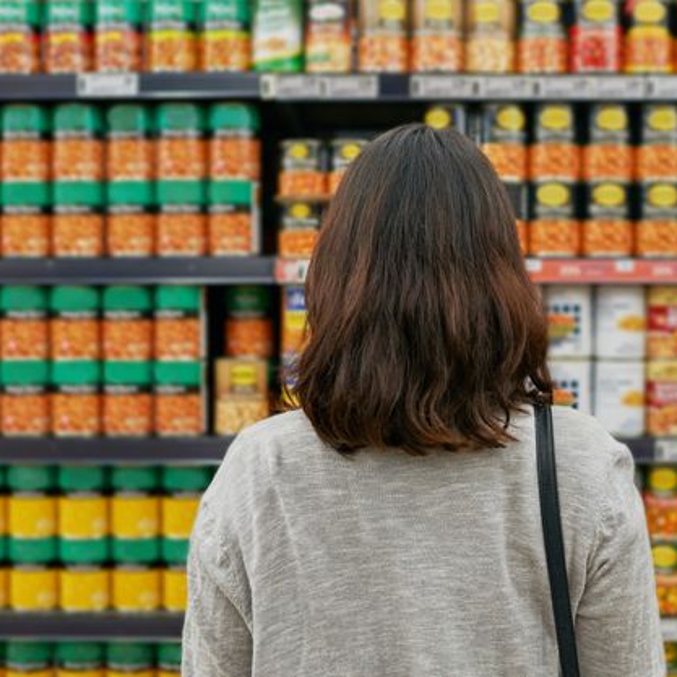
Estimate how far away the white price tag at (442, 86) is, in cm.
289.1
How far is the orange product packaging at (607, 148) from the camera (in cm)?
295.7
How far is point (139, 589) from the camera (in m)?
3.029
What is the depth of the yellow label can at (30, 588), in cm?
304.1
